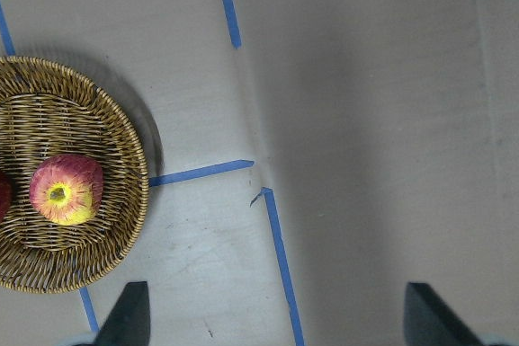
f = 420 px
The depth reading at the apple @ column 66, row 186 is 40 cm.
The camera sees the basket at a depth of 45 cm.
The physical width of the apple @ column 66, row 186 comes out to 7 cm.
